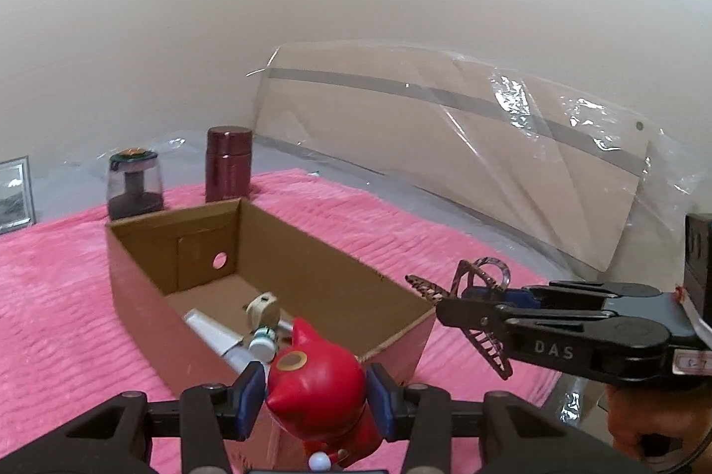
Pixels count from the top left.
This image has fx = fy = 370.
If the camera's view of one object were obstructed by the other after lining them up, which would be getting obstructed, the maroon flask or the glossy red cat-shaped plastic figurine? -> The maroon flask
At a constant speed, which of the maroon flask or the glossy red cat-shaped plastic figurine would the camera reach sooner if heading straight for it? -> The glossy red cat-shaped plastic figurine
